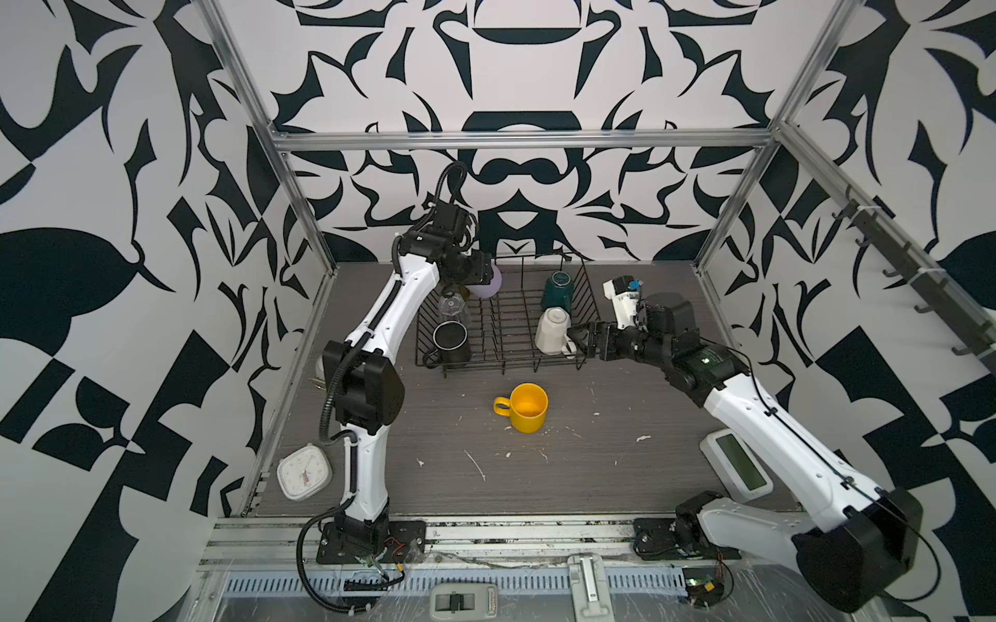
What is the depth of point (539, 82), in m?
0.868
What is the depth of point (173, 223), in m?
0.676
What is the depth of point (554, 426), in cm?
90.7
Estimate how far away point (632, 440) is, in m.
0.882
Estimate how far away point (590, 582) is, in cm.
69.4
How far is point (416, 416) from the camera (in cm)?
92.3
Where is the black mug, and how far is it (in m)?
(451, 349), 0.898 m
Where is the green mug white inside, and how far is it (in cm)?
(558, 292), 101.4 cm
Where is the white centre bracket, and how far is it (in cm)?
(591, 595), 68.2 cm
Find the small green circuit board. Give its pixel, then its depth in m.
(705, 587), 0.714 m
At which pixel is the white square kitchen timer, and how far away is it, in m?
(307, 471), 0.812 m
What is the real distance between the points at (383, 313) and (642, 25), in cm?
76.6
